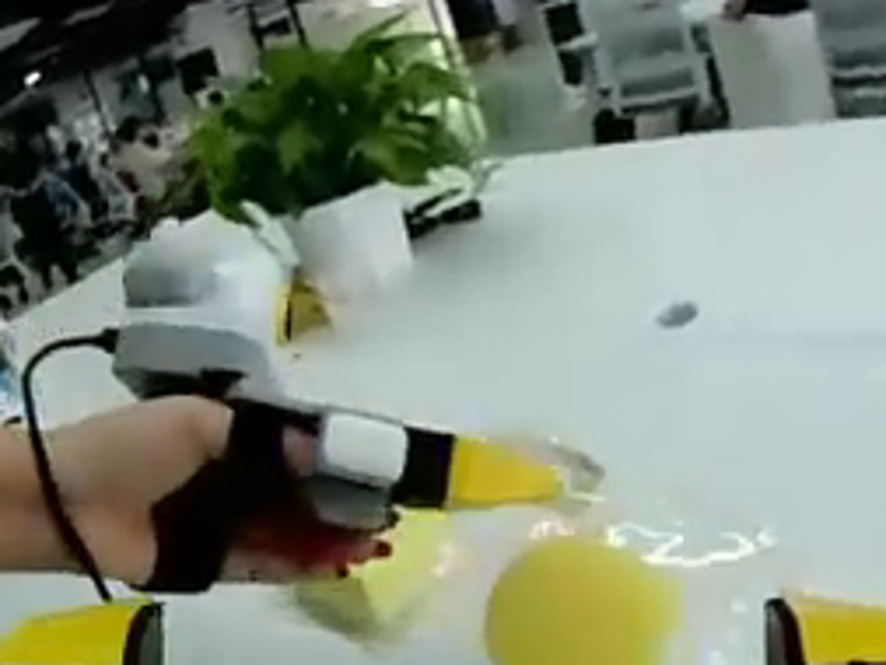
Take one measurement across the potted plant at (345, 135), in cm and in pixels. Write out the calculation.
Real span ≈ 27.7 cm
Edges: (287, 219), (415, 35)
Apparent span = √((415 - 287)² + (219 - 35)²) = 224 px
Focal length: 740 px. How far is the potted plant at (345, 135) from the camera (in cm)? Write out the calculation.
Depth = focal length × real span / apparent span = 740 × 27.7 / 224 = 91.5 cm
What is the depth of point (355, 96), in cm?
83.4
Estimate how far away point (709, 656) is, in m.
0.291
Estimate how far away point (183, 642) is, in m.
0.405
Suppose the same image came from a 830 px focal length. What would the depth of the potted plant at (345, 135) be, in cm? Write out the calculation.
Depth = focal length × real span / apparent span = 830 × 27.7 / 224 = 102.6 cm
